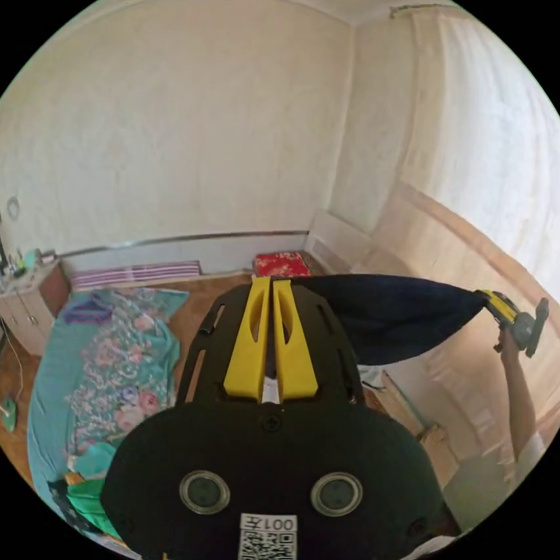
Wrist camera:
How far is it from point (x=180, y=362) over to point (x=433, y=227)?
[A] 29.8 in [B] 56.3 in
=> B
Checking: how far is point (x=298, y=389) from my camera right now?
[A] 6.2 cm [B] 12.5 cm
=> A
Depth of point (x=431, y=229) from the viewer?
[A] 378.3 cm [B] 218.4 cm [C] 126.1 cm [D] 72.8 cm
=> D
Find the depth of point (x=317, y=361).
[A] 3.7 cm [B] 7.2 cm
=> B
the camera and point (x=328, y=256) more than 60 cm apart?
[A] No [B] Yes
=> B
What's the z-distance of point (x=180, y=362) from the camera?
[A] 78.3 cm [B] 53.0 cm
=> A
